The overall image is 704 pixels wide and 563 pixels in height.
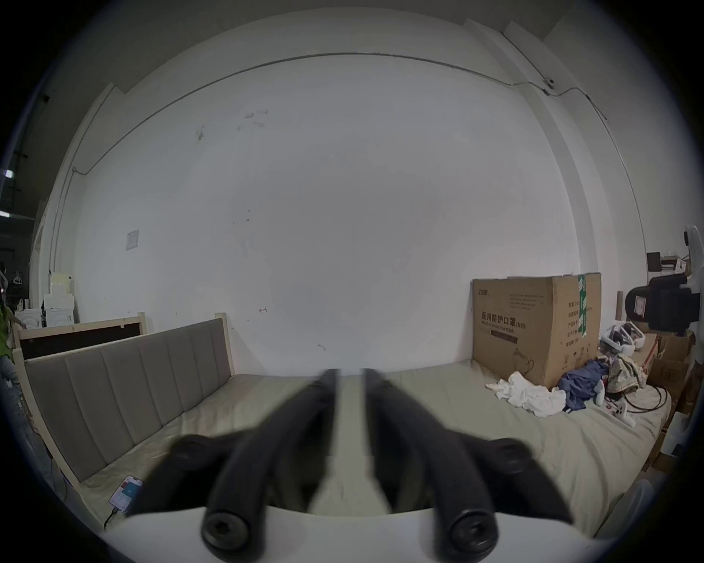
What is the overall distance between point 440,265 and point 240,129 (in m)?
1.729

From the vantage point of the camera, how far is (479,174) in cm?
116.4

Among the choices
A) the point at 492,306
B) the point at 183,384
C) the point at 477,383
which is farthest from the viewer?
the point at 492,306

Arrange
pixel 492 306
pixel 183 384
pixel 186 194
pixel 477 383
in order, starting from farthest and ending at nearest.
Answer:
pixel 186 194
pixel 492 306
pixel 477 383
pixel 183 384

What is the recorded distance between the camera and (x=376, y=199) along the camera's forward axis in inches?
45.46

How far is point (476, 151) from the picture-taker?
45.89 inches

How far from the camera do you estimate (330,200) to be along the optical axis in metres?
1.152

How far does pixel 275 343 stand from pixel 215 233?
2.631 ft

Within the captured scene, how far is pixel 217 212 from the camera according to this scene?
3.740 ft

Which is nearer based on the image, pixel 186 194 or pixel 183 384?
pixel 183 384

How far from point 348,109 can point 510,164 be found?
1.323 metres

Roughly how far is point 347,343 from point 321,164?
109.7cm

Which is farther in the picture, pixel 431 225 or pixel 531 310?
pixel 431 225

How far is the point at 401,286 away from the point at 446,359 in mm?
546

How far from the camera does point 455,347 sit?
1153 millimetres

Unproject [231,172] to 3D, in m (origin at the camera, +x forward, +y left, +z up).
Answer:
(1.144, 0.825, 0.757)

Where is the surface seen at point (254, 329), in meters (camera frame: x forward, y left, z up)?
(1.134, 0.579, -0.279)

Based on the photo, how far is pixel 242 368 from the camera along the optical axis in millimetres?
1123

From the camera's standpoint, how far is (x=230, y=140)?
3.762 feet

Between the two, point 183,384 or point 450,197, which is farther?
point 450,197

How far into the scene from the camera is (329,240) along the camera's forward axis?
1.149m

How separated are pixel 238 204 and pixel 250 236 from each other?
0.821 feet

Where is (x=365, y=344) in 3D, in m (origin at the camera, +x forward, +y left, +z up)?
(1.143, -0.073, -0.353)
